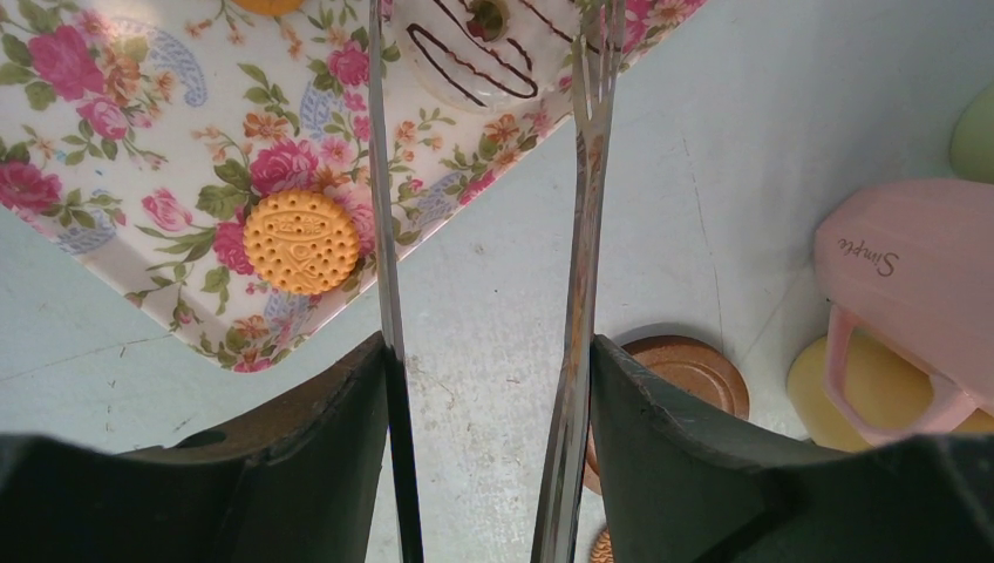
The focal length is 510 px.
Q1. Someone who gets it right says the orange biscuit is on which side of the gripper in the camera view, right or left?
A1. Left

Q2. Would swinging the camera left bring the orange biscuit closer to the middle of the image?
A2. Yes

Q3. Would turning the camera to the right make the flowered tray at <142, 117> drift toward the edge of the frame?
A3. Yes

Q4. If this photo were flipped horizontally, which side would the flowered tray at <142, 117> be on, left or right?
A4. Right

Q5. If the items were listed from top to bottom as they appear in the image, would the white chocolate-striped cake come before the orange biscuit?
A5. Yes

